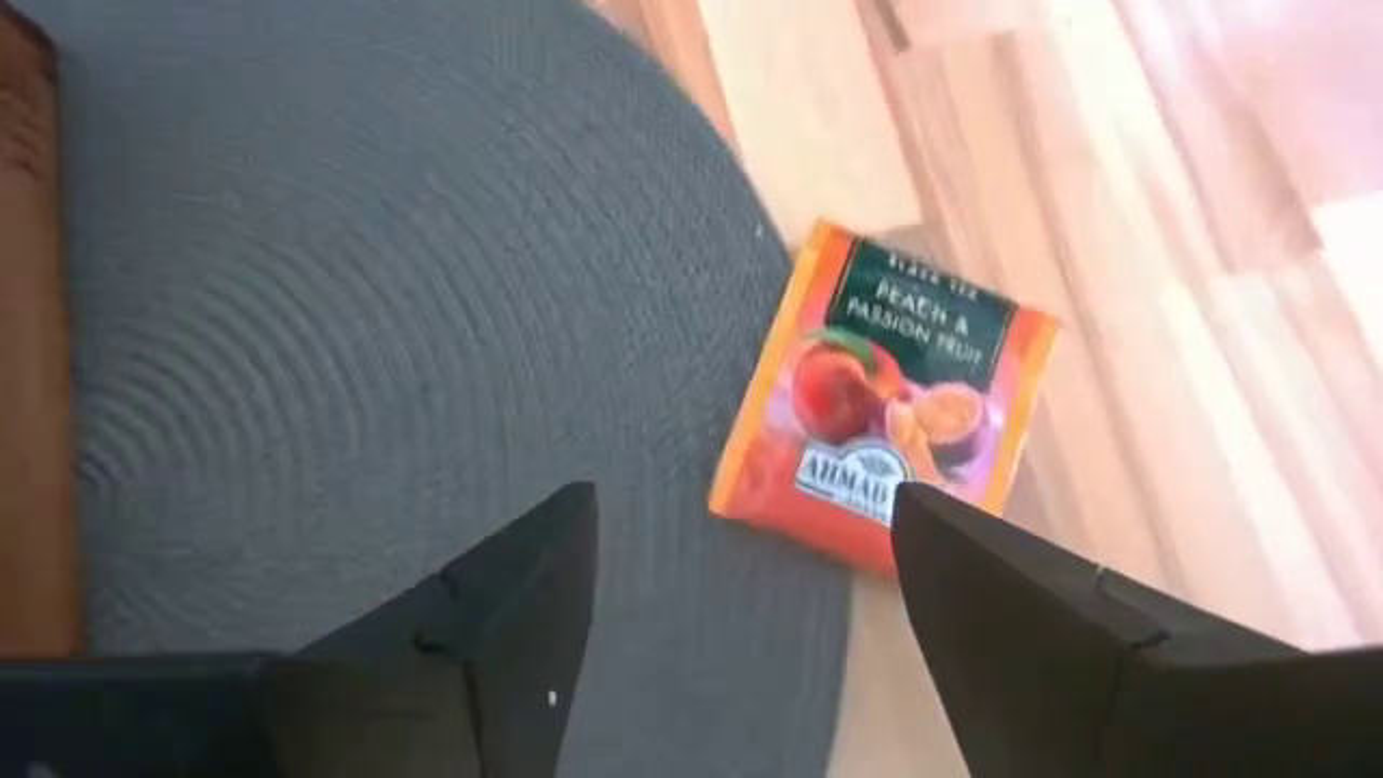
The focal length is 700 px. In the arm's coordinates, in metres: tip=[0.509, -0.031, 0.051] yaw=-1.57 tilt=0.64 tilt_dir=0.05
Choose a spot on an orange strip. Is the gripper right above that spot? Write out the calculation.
Orange strip: pixel (828, 236)
Spot straight below the gripper: (739, 538)
Offset right in the image ≈ 0.023 m
Offset up in the image ≈ 0.073 m
Image right, in the arm's axes = (cos(yaw), sin(yaw)) = (cos(-1.57), sin(-1.57)) = (0.001, -1.000)
Image up, in the arm's axes = (-sin(yaw), cos(yaw)) = (1.000, 0.001)
Move = offset right · image right + offset up · image up = 0.023 · (0.001, -1.000) + 0.073 · (1.000, 0.001) = (0.073, -0.023) m
Target = tip + move = (0.509, -0.031) + (0.073, -0.023) = (0.582, -0.054) m
Length of the move = √(0.073² + (-0.023)²) = 0.077 m
Lined up (within 0.02 m)? 0.077 ≥ 0.02, so no
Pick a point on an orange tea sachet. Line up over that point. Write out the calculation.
Orange tea sachet: pixel (891, 396)
Spot straight below the gripper: (739, 538)
Offset right in the image ≈ 0.035 m
Offset up in the image ≈ 0.033 m
Image right, in the arm's axes = (cos(yaw), sin(yaw)) = (cos(-1.57), sin(-1.57)) = (0.001, -1.000)
Image up, in the arm's axes = (-sin(yaw), cos(yaw)) = (1.000, 0.001)
Move = offset right · image right + offset up · image up = 0.035 · (0.001, -1.000) + 0.033 · (1.000, 0.001) = (0.033, -0.035) m
Target = tip + move = (0.509, -0.031) + (0.033, -0.035) = (0.542, -0.066) m
Length of the move = √(0.033² + (-0.035)²) = 0.048 m
Lined up before moving (within 0.02 m)? 0.048 ≥ 0.02, so no
